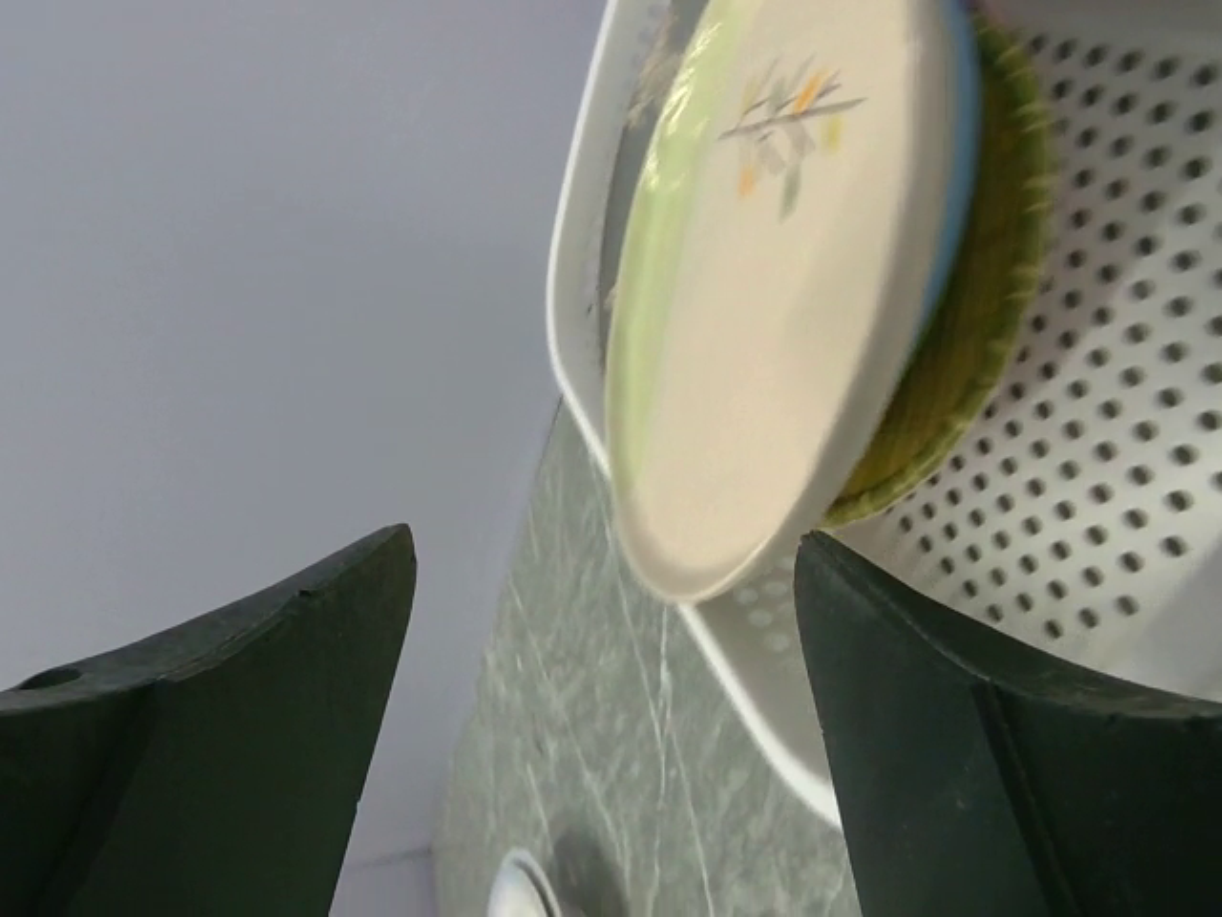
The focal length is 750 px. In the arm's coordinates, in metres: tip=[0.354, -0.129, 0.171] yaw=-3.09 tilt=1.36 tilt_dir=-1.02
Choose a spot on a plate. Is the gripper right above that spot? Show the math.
Plate: at (804, 190)
Where the gripper would land: (1118, 554)
Offset right in the image ≈ -0.007 m
Offset up in the image ≈ 0.093 m
Image right, in the arm's axes = (cos(yaw), sin(yaw)) = (cos(-3.09), sin(-3.09)) = (-0.999, -0.052)
Image up, in the arm's axes = (-sin(yaw), cos(yaw)) = (0.052, -0.999)
Move = offset right · image right + offset up · image up = -0.007 · (-0.999, -0.052) + 0.093 · (0.052, -0.999) = (0.012, -0.093) m
Target = tip + move = (0.354, -0.129) + (0.012, -0.093) = (0.366, -0.222) m
Distance to move = √(0.012² + (-0.093)²) = 0.094 m
Lined up (within 0.02 m)? 0.094 ≥ 0.02, so no
